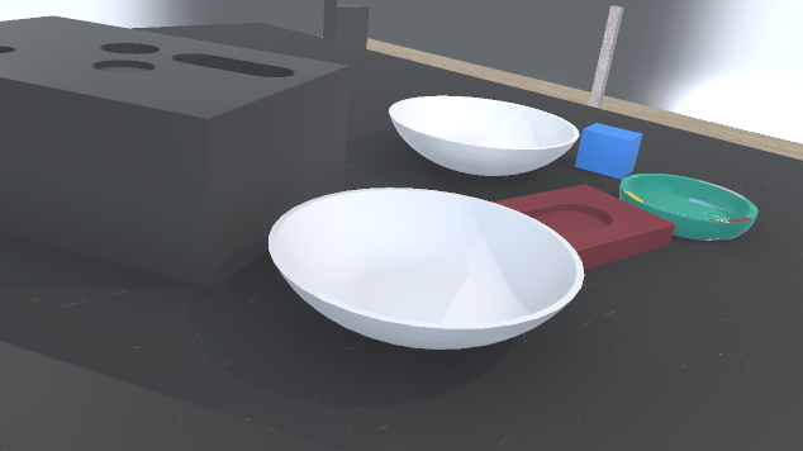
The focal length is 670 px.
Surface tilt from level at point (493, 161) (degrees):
51
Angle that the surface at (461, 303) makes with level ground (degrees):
0
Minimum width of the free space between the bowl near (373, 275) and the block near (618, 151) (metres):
0.183
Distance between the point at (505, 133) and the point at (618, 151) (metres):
0.087
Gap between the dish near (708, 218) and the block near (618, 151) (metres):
0.025
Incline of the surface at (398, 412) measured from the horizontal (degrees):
0
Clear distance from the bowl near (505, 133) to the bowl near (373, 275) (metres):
0.084
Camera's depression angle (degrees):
24
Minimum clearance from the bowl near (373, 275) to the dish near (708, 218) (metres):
0.112
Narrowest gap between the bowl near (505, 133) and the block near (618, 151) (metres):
0.008
